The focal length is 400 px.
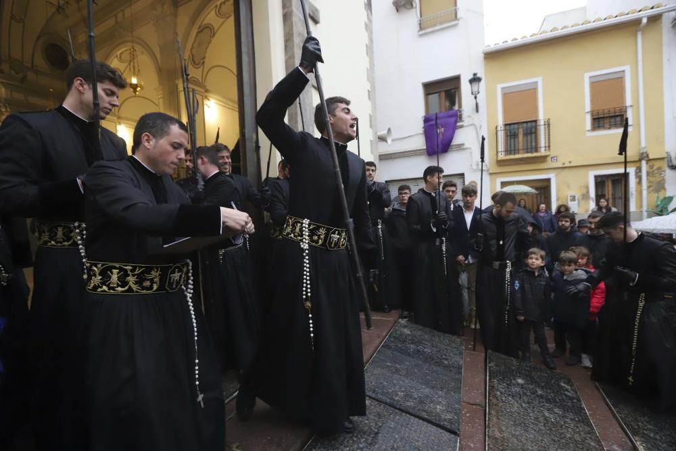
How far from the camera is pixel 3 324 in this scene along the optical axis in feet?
7.22

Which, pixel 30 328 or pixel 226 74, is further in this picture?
pixel 226 74

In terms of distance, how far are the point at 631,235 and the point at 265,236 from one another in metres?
4.00

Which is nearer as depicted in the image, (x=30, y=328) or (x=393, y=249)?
(x=30, y=328)

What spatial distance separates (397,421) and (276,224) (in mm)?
1991

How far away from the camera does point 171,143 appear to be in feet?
5.83

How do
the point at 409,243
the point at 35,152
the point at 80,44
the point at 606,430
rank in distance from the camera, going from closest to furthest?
the point at 35,152 → the point at 606,430 → the point at 409,243 → the point at 80,44

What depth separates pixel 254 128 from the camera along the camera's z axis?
15.6ft

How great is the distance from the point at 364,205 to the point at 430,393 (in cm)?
168

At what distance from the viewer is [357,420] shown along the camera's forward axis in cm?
267

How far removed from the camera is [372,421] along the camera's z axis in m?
2.68

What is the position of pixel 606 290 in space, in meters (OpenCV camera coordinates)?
(3.10, 0.75, 4.59)

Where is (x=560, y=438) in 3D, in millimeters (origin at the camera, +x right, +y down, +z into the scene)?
(1692, 1618, 3016)

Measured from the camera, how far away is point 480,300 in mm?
4934

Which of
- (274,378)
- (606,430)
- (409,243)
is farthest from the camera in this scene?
(409,243)

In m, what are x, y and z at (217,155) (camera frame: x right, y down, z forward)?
(-1.11, -0.65, 3.66)

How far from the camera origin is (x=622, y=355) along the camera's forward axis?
411cm

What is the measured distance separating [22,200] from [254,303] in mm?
2043

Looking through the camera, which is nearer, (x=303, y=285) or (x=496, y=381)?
(x=303, y=285)

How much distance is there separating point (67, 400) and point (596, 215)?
7.41 meters

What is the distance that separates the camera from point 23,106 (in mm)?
6164

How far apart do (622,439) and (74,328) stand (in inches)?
157

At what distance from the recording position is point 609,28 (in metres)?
12.8
